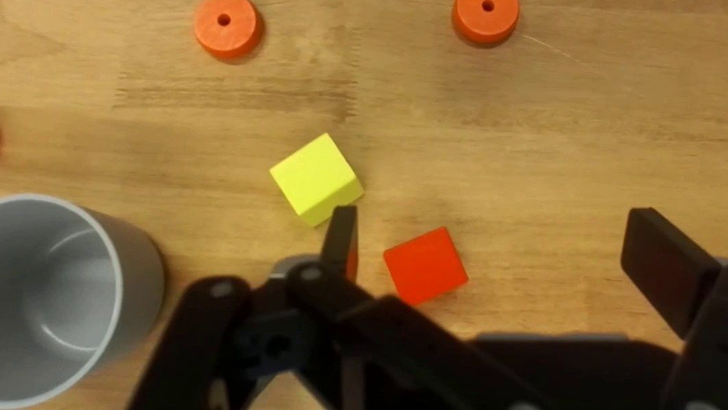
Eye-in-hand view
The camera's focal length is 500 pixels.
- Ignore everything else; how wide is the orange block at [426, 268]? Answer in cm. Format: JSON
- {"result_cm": 3.2}
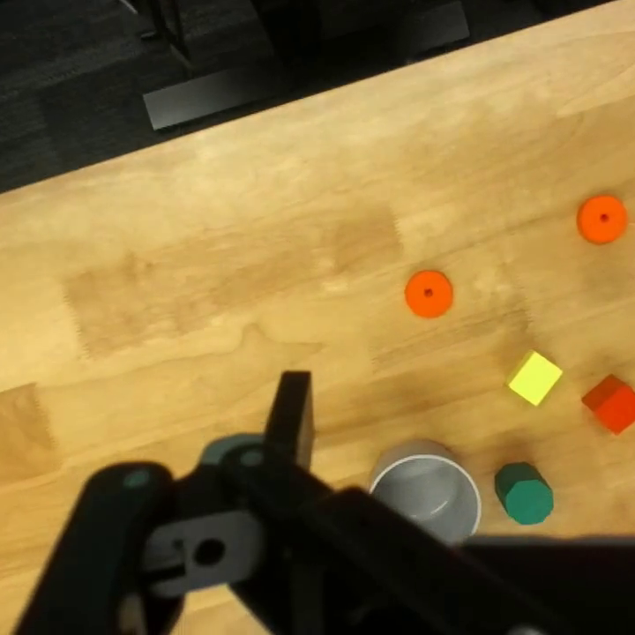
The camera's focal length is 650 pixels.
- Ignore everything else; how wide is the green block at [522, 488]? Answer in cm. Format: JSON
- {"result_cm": 3.7}
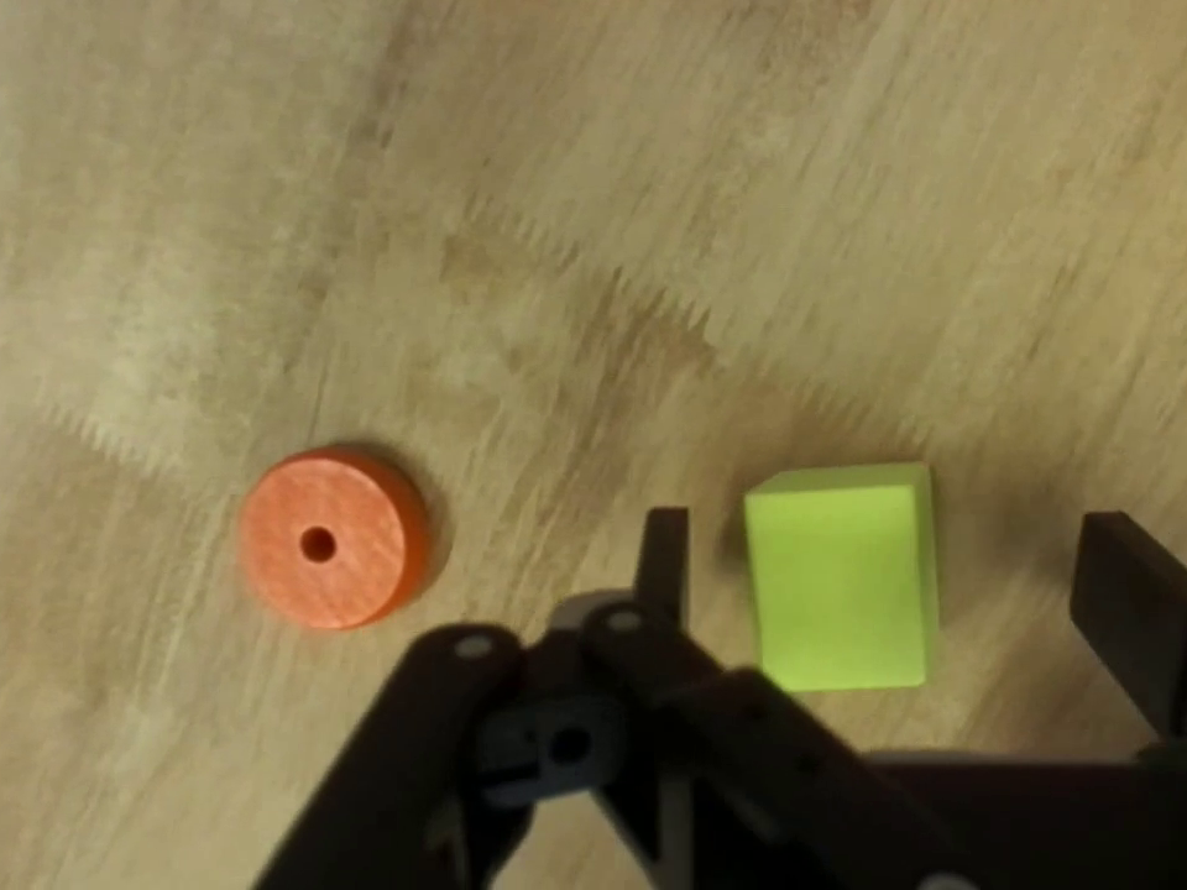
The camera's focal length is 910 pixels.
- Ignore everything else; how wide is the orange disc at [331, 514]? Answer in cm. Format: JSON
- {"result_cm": 3.8}
